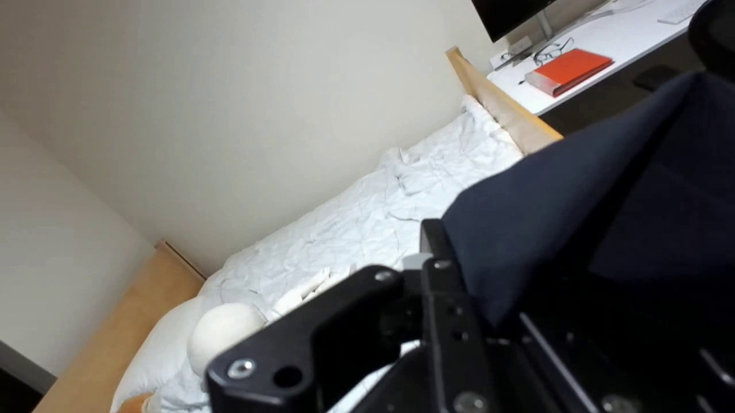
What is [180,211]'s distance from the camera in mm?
2652

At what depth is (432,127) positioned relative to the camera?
2351mm

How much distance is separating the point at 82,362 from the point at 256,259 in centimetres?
97.3

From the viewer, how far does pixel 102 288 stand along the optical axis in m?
2.356

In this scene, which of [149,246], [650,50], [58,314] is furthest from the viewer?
[149,246]

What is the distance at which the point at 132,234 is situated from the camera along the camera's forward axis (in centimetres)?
270.6

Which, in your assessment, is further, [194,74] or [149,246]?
[149,246]

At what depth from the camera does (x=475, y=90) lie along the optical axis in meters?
2.047

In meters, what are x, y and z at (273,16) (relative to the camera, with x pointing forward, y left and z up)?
(2.058, 0.472, 0.932)

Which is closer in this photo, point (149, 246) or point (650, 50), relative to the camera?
point (650, 50)

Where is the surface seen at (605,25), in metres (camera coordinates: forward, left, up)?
(1.988, -1.109, 0.860)

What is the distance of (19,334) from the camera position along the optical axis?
1918mm

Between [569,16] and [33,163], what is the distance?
304.3 cm

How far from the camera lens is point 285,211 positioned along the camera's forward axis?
8.698ft

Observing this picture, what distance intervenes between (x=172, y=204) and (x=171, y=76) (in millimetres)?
812

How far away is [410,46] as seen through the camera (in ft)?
6.952

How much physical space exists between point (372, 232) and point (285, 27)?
1097 mm

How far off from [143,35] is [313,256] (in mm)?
1397

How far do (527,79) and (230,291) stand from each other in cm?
184.0

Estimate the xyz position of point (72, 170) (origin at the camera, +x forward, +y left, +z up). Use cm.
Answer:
(249.9, 176.8, 21.8)

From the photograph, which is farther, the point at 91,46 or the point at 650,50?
the point at 91,46

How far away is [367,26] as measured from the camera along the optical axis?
2.072 meters

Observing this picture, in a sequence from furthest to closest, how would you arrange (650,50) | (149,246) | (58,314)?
(149,246), (58,314), (650,50)
